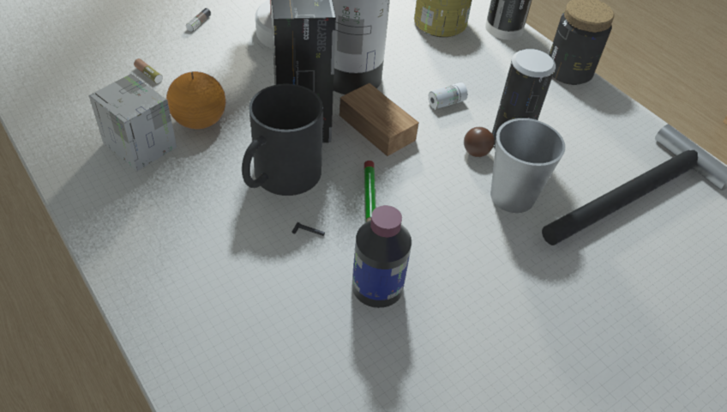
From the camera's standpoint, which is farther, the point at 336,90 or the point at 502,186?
the point at 336,90

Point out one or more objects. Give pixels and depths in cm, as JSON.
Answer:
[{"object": "battery", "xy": [147, 70], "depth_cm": 94.5}, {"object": "cup", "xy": [520, 176], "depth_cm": 76.9}, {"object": "ball", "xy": [478, 142], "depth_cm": 86.0}, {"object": "bottle", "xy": [381, 258], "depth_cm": 66.2}]

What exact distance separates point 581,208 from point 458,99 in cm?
24.1

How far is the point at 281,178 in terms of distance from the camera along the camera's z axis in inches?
31.48

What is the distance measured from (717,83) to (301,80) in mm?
1871

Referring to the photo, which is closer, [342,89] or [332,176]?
[332,176]

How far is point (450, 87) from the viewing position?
94.2cm

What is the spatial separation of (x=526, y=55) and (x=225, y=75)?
1.394 ft

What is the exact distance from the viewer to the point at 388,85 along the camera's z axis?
97.8 cm

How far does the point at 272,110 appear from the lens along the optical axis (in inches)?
32.26

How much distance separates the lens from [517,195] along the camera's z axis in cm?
79.7

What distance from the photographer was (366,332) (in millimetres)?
702

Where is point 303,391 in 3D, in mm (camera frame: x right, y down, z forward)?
(-58, 180, 654)

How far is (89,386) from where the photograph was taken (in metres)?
1.38

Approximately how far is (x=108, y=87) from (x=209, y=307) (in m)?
0.31

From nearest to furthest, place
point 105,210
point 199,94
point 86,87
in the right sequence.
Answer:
point 105,210, point 199,94, point 86,87

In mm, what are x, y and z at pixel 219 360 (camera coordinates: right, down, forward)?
(-144, 153, 671)

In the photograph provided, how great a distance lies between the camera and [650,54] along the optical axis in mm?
2285
